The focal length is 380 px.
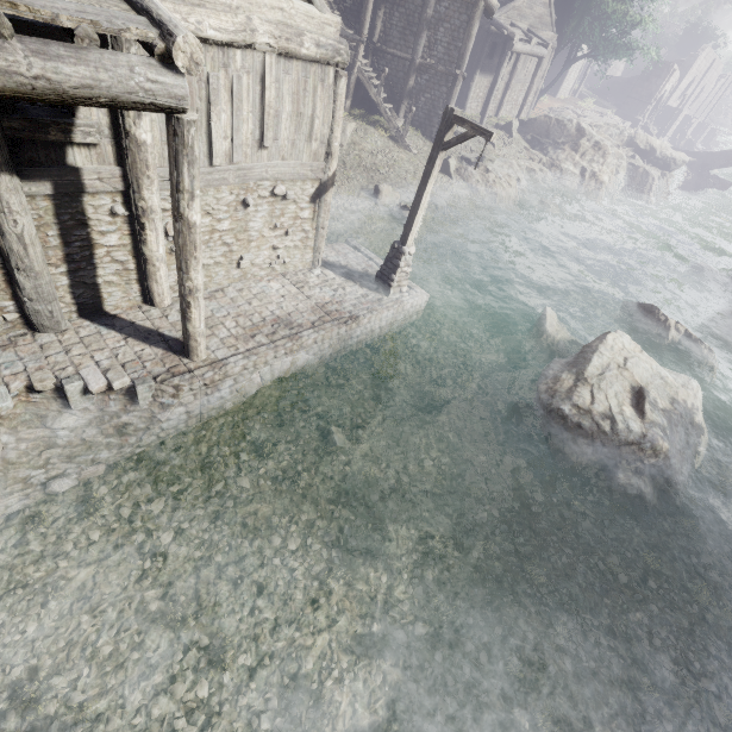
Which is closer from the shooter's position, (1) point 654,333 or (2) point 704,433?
(2) point 704,433

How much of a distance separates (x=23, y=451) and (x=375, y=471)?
665 centimetres

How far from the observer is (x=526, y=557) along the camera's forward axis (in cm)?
798

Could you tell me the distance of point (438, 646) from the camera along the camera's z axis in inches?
255

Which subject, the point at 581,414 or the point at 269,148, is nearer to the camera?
the point at 269,148

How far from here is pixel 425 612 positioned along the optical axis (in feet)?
22.4

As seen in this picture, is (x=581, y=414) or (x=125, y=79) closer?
(x=125, y=79)

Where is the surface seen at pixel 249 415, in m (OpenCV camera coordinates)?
(-2.68, 1.15, 8.75)

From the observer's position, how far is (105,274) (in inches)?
310

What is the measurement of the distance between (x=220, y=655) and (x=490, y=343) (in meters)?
11.1

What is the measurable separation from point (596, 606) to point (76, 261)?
12.2 meters

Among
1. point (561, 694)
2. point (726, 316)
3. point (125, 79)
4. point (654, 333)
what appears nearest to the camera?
point (125, 79)

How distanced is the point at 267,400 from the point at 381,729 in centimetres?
629

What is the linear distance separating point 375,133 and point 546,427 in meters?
18.0

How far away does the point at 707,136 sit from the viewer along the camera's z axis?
69318mm

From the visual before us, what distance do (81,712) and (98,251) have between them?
292 inches

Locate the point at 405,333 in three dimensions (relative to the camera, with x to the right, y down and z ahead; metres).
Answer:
(1.26, -1.03, 12.24)

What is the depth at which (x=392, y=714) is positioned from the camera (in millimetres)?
5719

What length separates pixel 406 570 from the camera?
7.25m

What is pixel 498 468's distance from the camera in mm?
9488

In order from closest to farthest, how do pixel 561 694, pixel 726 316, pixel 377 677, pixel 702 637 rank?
pixel 377 677 → pixel 561 694 → pixel 702 637 → pixel 726 316

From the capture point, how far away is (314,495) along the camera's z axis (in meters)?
7.85

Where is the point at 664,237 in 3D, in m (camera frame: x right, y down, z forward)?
(19.84, -8.53, 25.36)
